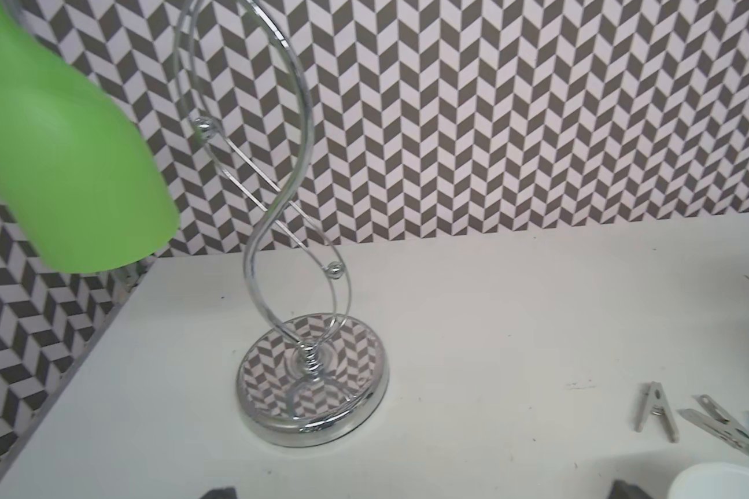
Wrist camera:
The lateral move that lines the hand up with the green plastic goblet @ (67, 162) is 18 cm to the left.
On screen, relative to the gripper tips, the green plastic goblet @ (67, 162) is higher.
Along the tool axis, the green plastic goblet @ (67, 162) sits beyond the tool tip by 15 cm.
